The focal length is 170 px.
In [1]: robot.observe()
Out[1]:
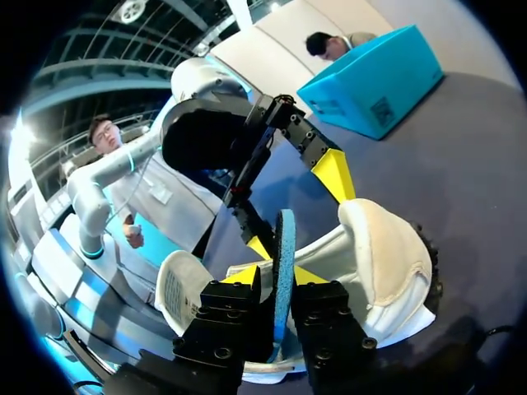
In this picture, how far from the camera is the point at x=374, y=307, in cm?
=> 5.6 centimeters
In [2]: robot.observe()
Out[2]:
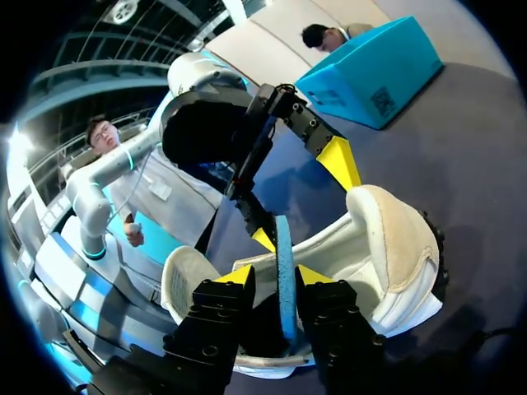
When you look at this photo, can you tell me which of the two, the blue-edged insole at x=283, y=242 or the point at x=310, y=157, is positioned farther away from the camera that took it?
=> The point at x=310, y=157
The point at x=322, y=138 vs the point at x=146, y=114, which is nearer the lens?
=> The point at x=322, y=138
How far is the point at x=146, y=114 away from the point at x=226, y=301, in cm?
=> 639.2 centimeters
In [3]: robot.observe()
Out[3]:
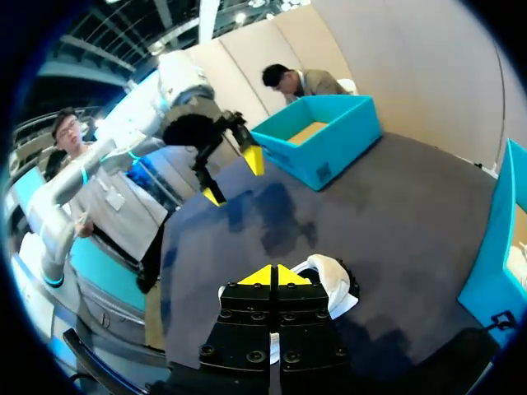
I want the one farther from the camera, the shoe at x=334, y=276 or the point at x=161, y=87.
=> The point at x=161, y=87
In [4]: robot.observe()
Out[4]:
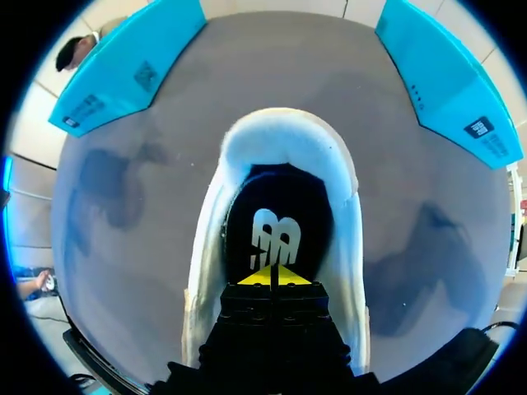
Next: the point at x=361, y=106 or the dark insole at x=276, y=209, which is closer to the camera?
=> The dark insole at x=276, y=209
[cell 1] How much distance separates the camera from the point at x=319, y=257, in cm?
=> 12.2 centimeters
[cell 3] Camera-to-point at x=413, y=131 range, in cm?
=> 107.4 centimeters
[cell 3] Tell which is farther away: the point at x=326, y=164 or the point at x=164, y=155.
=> The point at x=164, y=155
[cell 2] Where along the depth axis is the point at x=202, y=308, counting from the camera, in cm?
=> 6.8 centimeters
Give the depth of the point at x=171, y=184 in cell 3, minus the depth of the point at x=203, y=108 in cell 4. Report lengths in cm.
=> 176.4 centimeters
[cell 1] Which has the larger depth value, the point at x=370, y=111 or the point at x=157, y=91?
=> The point at x=157, y=91
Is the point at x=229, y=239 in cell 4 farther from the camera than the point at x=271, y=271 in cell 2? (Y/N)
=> N
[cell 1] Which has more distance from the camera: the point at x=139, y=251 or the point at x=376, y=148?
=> The point at x=139, y=251
